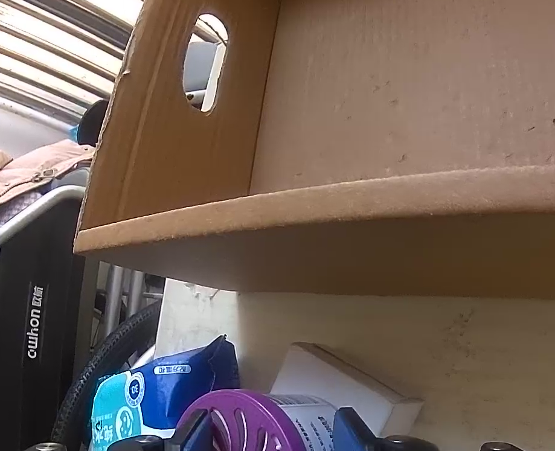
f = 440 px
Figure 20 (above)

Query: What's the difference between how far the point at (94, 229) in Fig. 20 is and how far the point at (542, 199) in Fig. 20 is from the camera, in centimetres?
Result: 10.8
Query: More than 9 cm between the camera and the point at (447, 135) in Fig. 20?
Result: yes
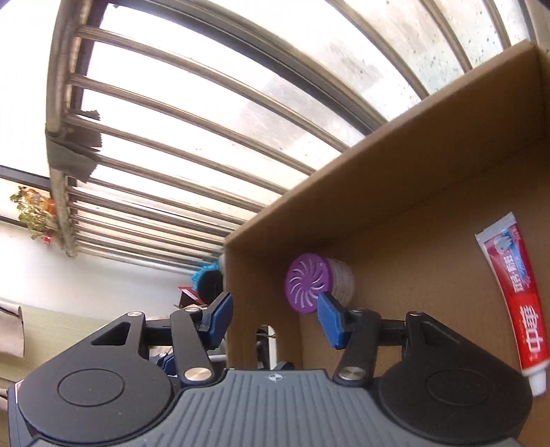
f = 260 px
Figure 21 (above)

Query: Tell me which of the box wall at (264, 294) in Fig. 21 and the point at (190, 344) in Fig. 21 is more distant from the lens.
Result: box wall at (264, 294) in Fig. 21
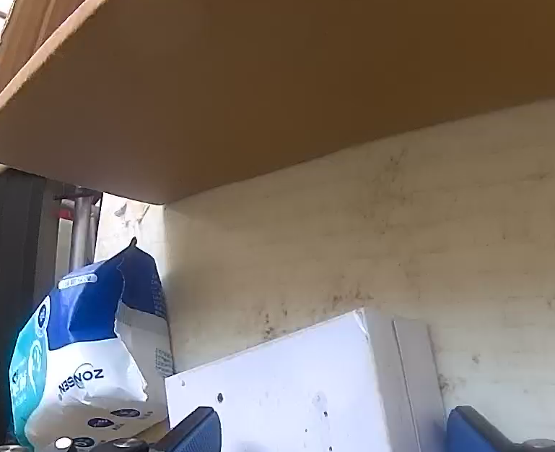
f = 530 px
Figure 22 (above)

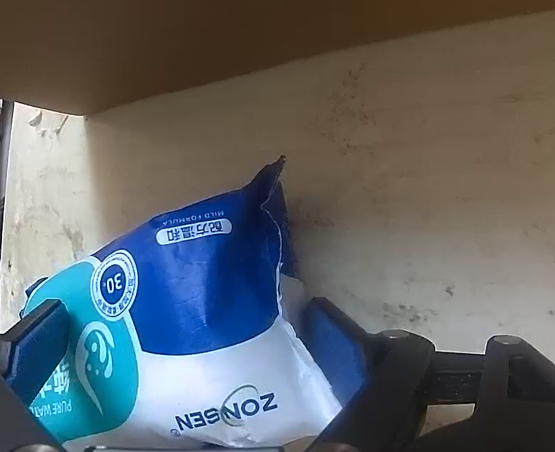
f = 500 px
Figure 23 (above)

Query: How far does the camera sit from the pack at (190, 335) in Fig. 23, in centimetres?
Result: 10.6
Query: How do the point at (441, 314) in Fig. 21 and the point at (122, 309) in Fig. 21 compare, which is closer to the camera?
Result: point at (441, 314) in Fig. 21
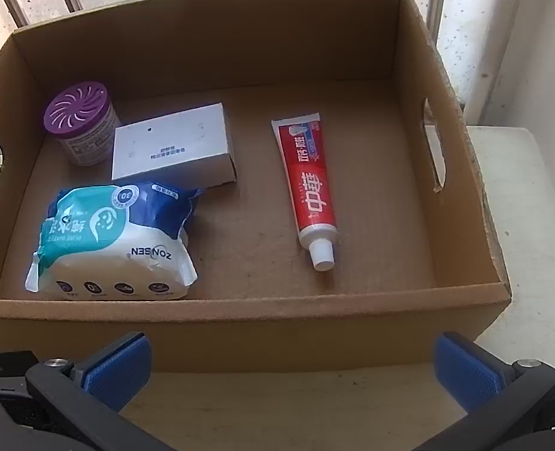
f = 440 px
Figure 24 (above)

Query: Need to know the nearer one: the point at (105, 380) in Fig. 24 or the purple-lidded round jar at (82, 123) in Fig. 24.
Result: point at (105, 380) in Fig. 24
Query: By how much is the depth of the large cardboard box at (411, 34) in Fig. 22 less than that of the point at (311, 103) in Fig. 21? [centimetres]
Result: 36.5
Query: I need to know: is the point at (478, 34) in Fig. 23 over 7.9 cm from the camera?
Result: yes
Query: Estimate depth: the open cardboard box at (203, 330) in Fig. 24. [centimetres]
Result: 20.6
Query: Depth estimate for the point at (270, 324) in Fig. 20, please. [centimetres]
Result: 25.0
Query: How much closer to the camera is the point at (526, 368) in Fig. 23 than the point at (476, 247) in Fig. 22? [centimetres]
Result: 7.5
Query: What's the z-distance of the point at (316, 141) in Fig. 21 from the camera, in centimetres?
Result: 58.2
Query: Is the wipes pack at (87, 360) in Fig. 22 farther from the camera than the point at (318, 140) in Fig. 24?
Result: no
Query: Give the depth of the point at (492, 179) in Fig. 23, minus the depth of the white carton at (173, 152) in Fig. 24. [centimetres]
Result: -19.7
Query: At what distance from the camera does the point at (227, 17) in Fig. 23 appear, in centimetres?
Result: 14.0
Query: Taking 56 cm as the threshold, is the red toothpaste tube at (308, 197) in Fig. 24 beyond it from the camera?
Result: no
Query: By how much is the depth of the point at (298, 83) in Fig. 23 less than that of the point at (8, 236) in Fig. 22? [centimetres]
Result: 34.5
